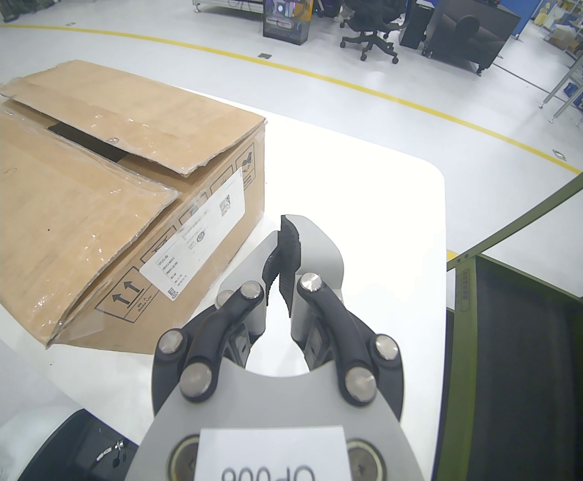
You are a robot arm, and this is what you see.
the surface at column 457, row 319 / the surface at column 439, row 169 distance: 1.35m.
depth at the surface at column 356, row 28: 2.33m.
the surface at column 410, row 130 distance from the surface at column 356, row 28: 1.68m.
